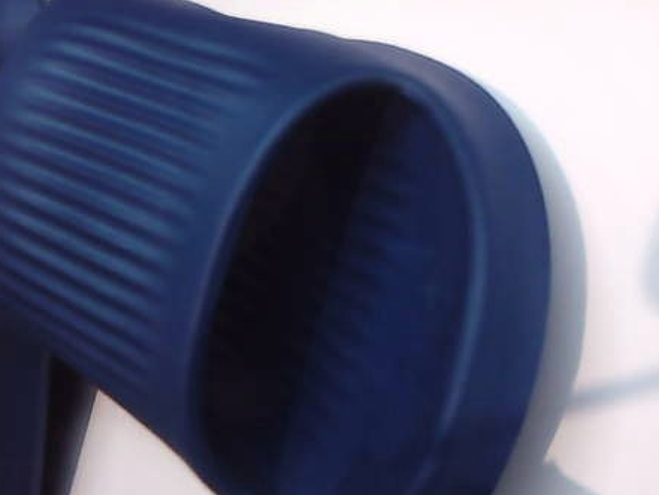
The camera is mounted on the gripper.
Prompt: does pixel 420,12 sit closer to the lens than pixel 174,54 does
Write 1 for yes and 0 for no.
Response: 0

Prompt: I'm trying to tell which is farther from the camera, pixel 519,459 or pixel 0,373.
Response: Pixel 0,373 is more distant.

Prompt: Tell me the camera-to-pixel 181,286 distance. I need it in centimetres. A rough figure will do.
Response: 13 cm or so.

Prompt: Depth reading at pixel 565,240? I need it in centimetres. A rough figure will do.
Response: The camera is 14 cm from pixel 565,240.

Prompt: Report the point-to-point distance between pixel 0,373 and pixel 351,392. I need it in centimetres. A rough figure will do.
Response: 16 cm

